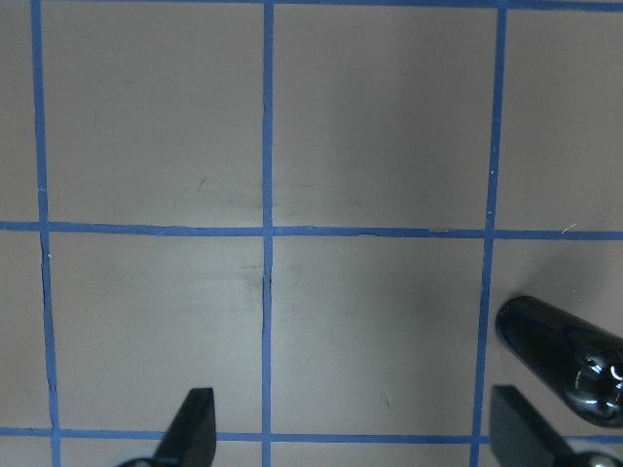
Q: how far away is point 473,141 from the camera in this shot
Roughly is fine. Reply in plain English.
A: Looks like 48 centimetres.
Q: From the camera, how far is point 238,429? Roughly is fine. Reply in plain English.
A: 51 centimetres from the camera.
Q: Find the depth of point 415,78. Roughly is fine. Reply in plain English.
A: The camera is 47 centimetres from point 415,78.
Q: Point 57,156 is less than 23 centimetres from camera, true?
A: no
